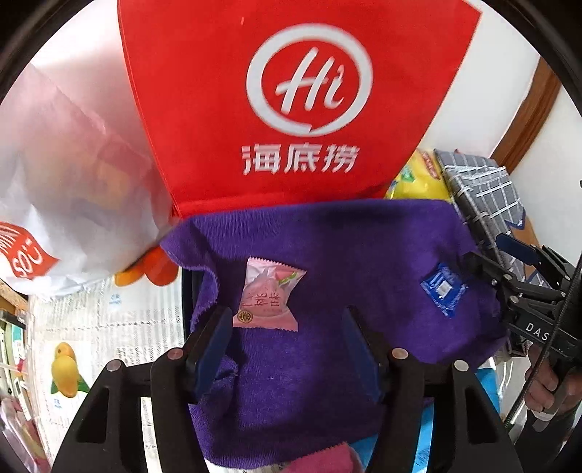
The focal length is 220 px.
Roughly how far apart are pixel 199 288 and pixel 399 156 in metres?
0.208

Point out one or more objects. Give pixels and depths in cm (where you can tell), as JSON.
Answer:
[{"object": "red Haidilao bag", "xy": [302, 98], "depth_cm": 12.1}, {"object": "pink candy packet", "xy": [270, 294], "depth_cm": 16.8}, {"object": "white plastic bag", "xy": [69, 175]}, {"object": "purple towel", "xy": [327, 364], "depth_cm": 17.0}]

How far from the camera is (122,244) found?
0.167m

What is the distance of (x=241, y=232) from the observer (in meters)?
0.206

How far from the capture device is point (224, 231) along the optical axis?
20.1 centimetres

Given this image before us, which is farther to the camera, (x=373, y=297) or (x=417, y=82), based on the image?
(x=373, y=297)

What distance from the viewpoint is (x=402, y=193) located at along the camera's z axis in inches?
9.51

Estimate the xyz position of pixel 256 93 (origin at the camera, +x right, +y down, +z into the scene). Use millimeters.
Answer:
(-19, -99, 112)

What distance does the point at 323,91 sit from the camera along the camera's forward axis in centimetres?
11.7

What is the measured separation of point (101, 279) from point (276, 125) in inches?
9.18

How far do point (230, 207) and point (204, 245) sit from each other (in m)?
0.042

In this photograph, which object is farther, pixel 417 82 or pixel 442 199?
pixel 442 199

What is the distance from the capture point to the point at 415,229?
0.801 ft

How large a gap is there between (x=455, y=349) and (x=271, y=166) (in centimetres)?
26.3

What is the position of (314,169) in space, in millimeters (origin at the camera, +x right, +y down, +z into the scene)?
(23, -71, 178)

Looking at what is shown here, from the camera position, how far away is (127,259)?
18.2 cm

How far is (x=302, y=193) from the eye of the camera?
20.2 cm

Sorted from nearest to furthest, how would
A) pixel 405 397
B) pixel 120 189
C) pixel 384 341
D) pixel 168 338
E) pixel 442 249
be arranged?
1. pixel 405 397
2. pixel 384 341
3. pixel 120 189
4. pixel 168 338
5. pixel 442 249
